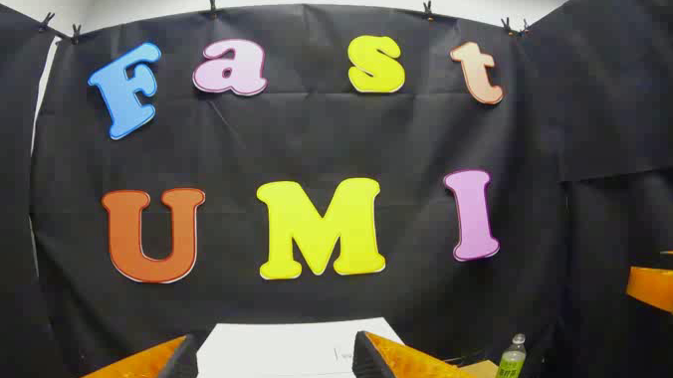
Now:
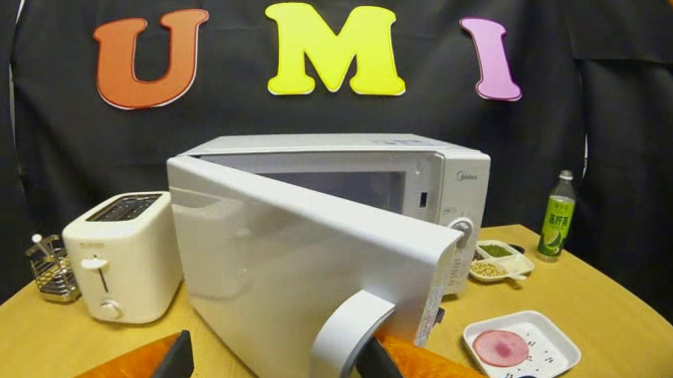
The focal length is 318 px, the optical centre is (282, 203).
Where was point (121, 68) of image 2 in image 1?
[131, 241]
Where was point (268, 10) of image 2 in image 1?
[259, 191]
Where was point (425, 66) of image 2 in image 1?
[406, 236]
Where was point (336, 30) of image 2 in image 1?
[321, 211]
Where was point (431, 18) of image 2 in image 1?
[415, 181]
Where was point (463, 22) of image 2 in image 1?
[447, 179]
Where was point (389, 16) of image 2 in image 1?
[373, 187]
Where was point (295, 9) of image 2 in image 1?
[284, 189]
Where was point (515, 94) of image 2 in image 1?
[492, 248]
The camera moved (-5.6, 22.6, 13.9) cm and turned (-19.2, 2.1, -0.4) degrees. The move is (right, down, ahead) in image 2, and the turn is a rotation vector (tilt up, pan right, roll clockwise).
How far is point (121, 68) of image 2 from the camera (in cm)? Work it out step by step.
In image 1: (131, 241)
Lens distortion: too large to triangulate
Depth by eye: about 64.3 cm
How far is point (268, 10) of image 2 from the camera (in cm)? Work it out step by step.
In image 1: (259, 191)
Lens distortion: too large to triangulate
Depth by eye: about 64.6 cm
